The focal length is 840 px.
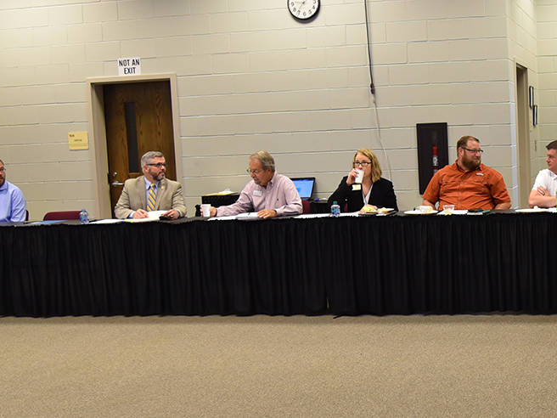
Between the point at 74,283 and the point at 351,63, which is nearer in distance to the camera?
the point at 74,283

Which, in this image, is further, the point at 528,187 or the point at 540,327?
the point at 528,187

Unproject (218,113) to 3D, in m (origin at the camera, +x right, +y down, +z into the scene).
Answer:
(-0.55, -0.89, 7.96)

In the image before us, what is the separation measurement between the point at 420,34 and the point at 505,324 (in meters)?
3.16

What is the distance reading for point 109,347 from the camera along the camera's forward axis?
5192mm

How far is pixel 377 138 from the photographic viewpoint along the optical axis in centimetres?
754

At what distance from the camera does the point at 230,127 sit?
26.1 ft

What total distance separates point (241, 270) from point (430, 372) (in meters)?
1.91

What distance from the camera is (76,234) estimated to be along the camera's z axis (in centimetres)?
604

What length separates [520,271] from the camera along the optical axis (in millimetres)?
5239

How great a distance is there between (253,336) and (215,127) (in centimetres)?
320

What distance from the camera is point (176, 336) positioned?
17.5 feet

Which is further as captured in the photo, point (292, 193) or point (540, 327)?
point (292, 193)

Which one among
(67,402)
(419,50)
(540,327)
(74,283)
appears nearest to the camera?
(67,402)

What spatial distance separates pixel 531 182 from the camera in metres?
8.57

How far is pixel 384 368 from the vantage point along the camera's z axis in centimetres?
433

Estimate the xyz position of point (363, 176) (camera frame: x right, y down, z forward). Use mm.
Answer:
(631, -242, 6206)

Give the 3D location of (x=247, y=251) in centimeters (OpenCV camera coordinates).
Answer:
(-21, 29, 572)

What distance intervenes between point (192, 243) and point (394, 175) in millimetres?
2439

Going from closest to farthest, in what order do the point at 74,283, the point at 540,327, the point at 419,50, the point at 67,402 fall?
the point at 67,402, the point at 540,327, the point at 74,283, the point at 419,50

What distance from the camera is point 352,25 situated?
747 cm

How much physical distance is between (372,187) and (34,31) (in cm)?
404

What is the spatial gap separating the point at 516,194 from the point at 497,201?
1633 millimetres
